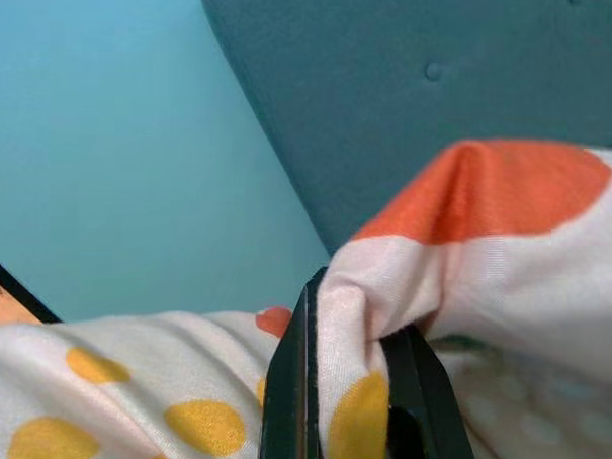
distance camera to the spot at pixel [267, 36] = 0.496 m
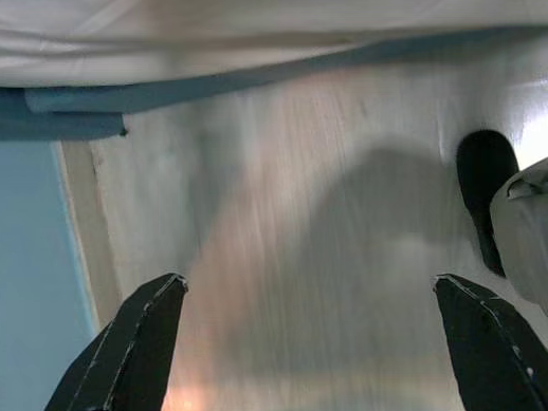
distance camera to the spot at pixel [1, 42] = 0.304 m
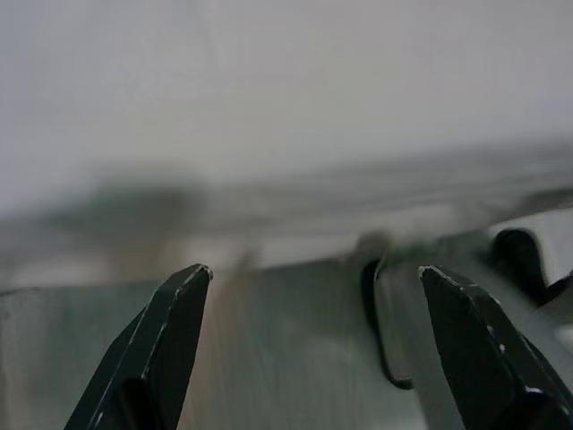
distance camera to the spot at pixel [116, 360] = 0.069 m
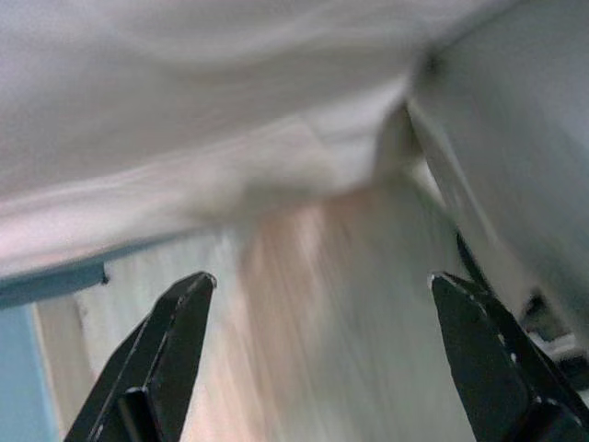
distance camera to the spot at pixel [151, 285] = 0.564 m
